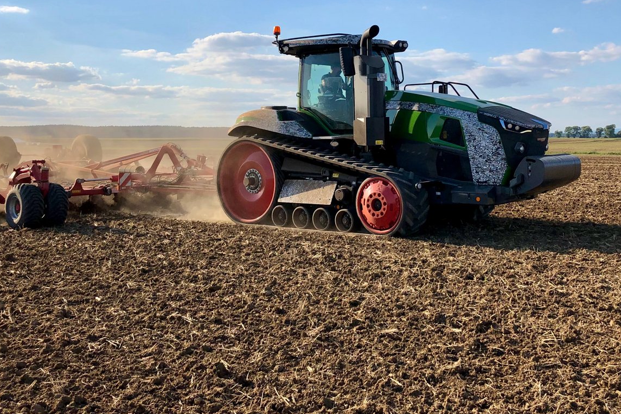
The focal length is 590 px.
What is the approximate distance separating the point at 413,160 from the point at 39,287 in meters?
5.29

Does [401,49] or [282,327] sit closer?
[282,327]

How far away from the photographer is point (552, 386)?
390 cm

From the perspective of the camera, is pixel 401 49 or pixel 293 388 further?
pixel 401 49

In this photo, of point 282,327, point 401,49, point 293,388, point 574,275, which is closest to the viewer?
point 293,388

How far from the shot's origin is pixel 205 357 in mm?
4474

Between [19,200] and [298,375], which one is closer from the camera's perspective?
[298,375]

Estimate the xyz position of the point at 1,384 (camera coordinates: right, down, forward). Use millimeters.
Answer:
(-2149, 1231, 4181)

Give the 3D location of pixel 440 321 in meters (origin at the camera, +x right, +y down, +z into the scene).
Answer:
(1.11, 0.98, 5.03)

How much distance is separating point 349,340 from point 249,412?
1209 mm

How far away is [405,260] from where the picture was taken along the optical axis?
695 cm

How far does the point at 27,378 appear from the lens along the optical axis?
4.24 m

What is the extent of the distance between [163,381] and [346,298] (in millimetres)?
2058

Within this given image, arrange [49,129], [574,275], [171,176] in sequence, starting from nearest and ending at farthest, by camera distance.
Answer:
[574,275] → [171,176] → [49,129]

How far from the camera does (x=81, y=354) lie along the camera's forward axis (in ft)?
15.1

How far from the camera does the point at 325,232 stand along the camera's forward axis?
9.04 metres

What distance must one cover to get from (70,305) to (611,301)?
5110mm

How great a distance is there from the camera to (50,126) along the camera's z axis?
72.0m

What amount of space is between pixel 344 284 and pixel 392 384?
2.18 m

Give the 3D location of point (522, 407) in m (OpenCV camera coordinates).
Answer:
(1.32, 1.24, 3.68)

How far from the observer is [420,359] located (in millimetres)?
4307

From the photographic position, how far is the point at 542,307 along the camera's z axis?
17.5ft

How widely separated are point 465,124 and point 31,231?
712 cm
